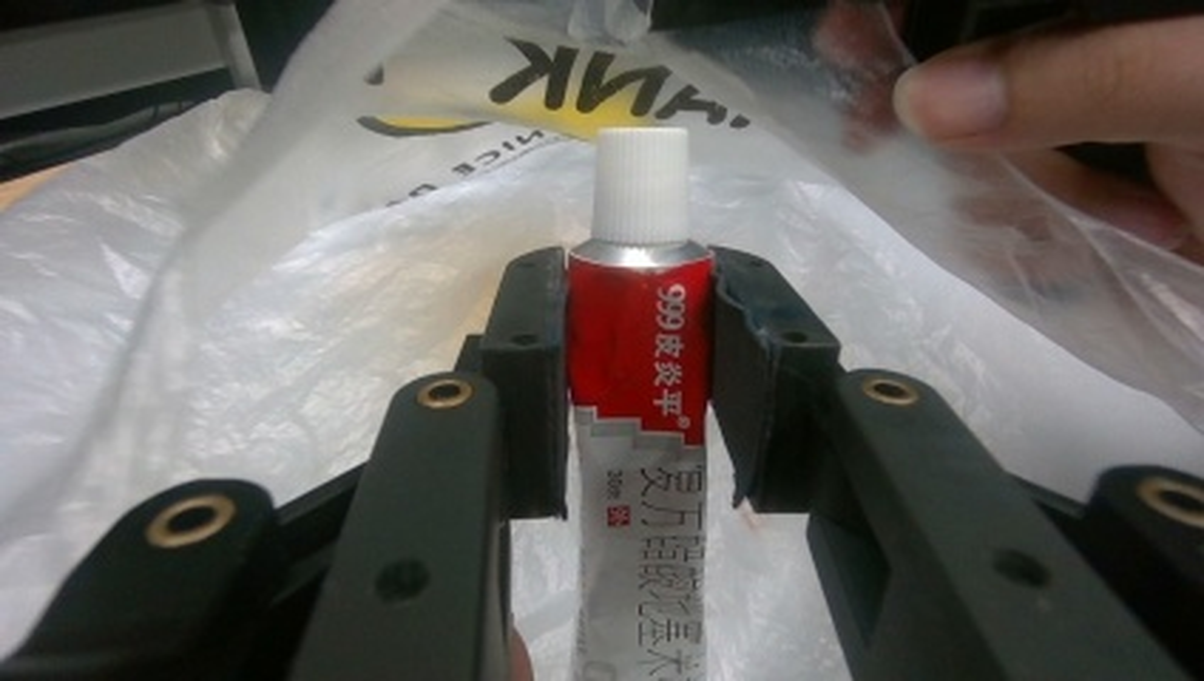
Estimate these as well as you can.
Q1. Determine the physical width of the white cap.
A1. About 1.5 cm.

